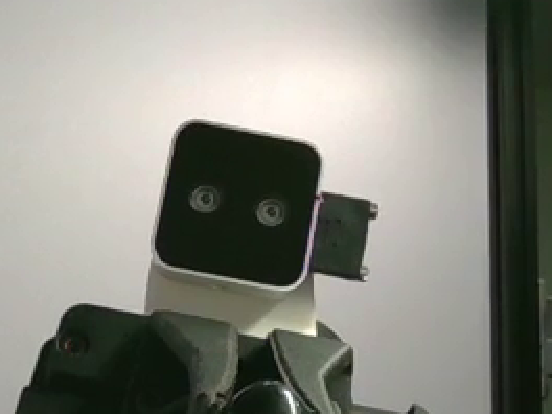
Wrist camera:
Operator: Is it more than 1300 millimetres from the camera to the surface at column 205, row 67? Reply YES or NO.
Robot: NO
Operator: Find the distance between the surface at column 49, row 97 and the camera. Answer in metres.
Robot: I'd estimate 0.702 metres.
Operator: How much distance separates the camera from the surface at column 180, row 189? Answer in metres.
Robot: The depth is 0.242 metres.
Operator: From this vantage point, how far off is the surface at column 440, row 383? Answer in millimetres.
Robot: The surface at column 440, row 383 sits about 736 millimetres away.
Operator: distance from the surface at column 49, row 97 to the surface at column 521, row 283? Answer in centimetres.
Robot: 40.8 centimetres or so.
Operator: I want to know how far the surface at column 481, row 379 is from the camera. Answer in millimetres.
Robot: The surface at column 481, row 379 sits about 747 millimetres away.
